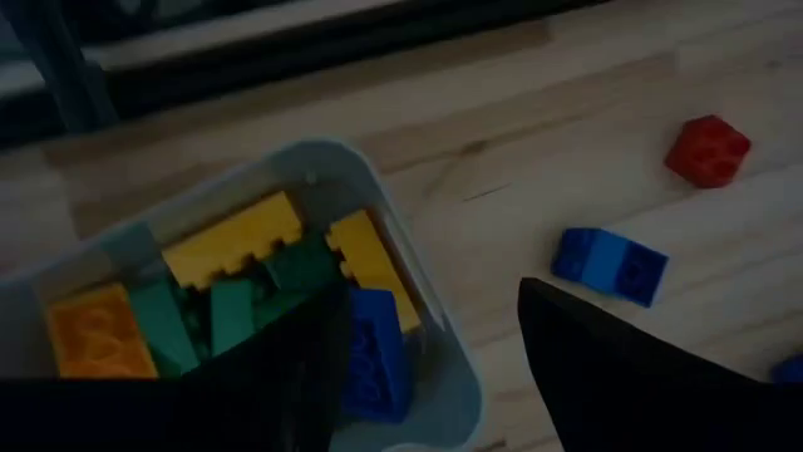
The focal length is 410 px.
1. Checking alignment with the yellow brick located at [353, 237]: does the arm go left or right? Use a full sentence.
Relative to the gripper, the yellow brick located at [353, 237] is on the left.
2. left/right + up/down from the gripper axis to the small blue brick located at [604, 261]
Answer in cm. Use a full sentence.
It's 9.6 centimeters to the right and 3.4 centimeters down in the gripper's frame.
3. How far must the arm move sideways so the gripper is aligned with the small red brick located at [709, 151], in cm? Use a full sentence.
Compared with the fingertips, the small red brick located at [709, 151] sits off to the side by 16.9 centimeters to the right.
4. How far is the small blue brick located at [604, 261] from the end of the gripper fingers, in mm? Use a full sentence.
The gap from the gripper tips to the small blue brick located at [604, 261] is around 144 millimeters.
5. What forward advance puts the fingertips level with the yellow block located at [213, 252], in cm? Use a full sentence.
To be level with the yellow block located at [213, 252], the gripper must still advance 7.9 centimeters.
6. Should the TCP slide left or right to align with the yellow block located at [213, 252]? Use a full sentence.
Measured against the claw, the yellow block located at [213, 252] lies left.
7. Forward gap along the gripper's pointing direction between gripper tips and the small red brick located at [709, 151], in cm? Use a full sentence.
Along where the gripper points, the separation between its tips and the small red brick located at [709, 151] is 14.2 centimeters.
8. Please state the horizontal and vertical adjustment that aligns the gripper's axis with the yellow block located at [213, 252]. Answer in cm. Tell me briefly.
It's 10.0 centimeters to the left and 2.0 centimeters down.
